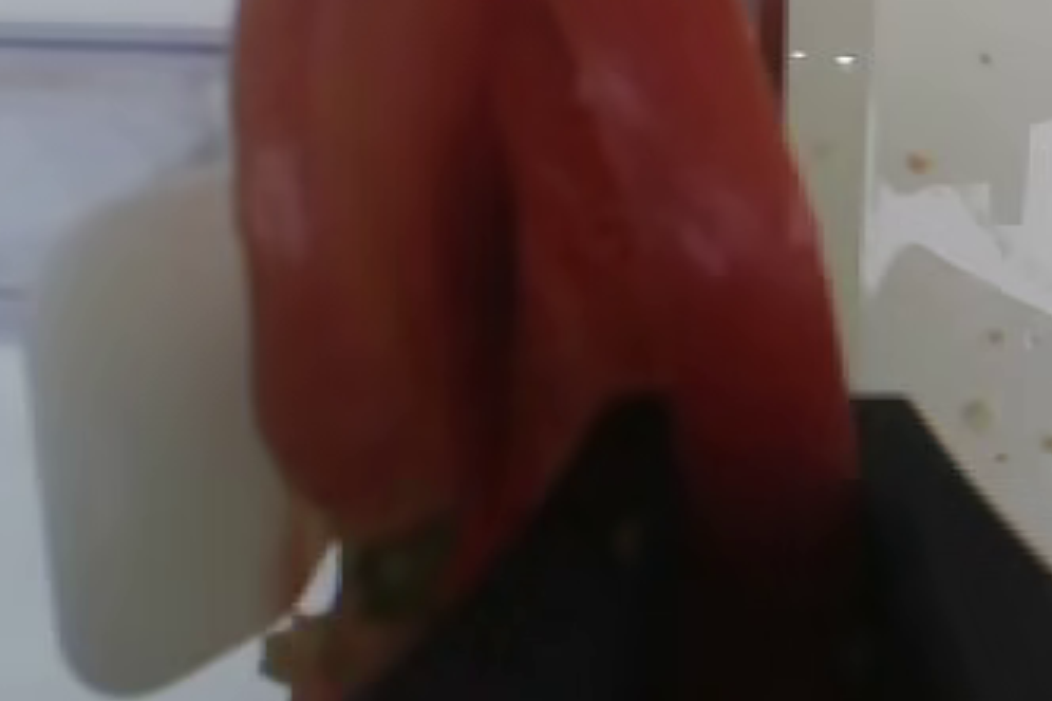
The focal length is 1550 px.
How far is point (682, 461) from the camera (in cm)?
9.8
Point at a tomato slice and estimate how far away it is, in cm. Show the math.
Location: (527, 210)
Endpoints: (285, 459), (832, 322)
Apparent size = √((832 - 285)² + (459 - 322)²) = 564 px
Physical size ≈ 3.8 cm
Depth = focal length × physical size / apparent size = 1550 × 3.8 / 564 = 10.4 cm
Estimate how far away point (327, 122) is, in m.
0.096
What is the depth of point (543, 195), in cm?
10.3
